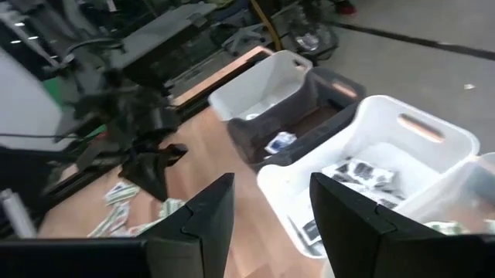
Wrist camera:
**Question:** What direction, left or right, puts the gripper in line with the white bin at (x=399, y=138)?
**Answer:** Right.

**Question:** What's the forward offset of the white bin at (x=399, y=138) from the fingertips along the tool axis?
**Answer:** ~209 millimetres.

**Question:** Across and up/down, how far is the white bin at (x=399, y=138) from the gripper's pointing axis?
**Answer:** Right 182 millimetres, down 59 millimetres.

